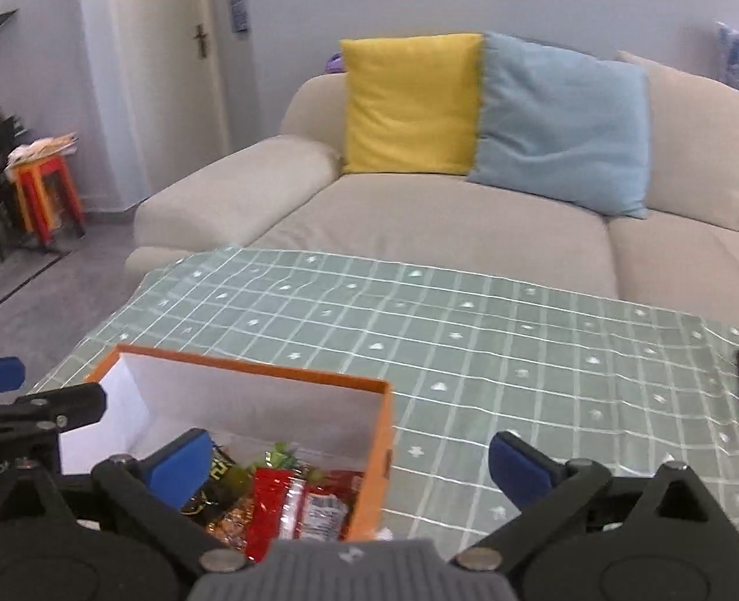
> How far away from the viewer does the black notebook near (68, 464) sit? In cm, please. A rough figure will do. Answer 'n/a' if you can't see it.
n/a
> Please estimate how far the surface at (40, 324) lies from the surface at (368, 293). In cm, please. A rough figure will do.
151
> Point to a red packet. Answer 'n/a' if you can't see it.
(294, 512)
